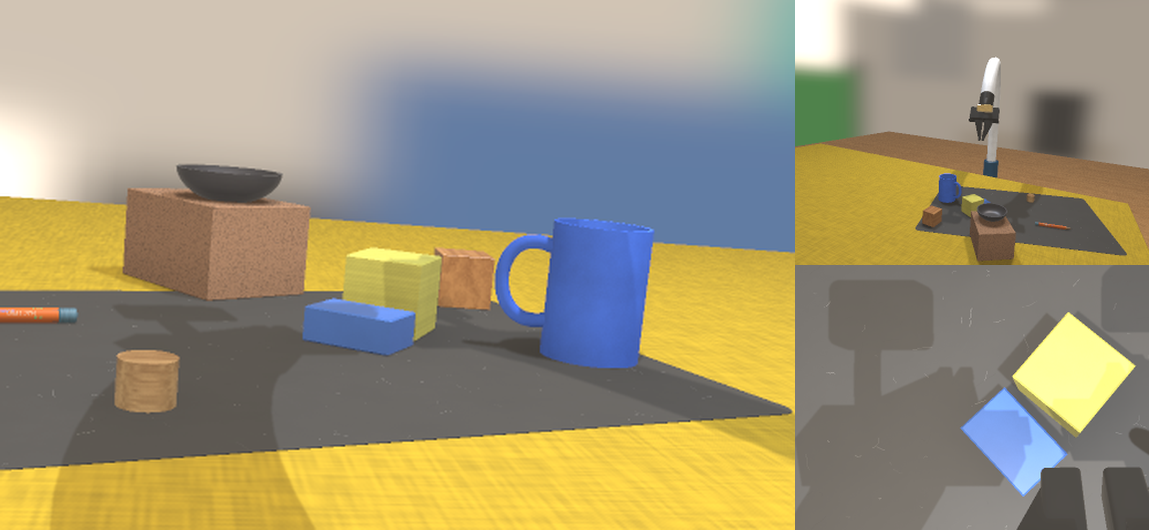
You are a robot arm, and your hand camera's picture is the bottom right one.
Estimate the distance between the camera and the block seen at column 1013, row 441.
[1] 55.5 cm
[2] 32.6 cm
[2] 32.6 cm

What's the camera depth reading for the cube seen at column 1072, row 374?
[1] 29.5 cm
[2] 13.5 cm
[1] 29.5 cm

What's the spatial distance between the cube seen at column 1072, row 374 and the block seen at column 1013, row 441?
[1] 6.4 cm
[2] 3.3 cm
[3] 0.9 cm
[4] 1.7 cm
[1] 6.4 cm

I need to know: is the spot at column 796, row 301 over 29 cm from the camera?
[1] No
[2] Yes
[2] Yes

How far is it from the spot at column 1006, row 462 over to the spot at column 1006, row 303?
[1] 12.2 cm
[2] 4.3 cm
[3] 20.4 cm
[4] 7.3 cm
[1] 12.2 cm

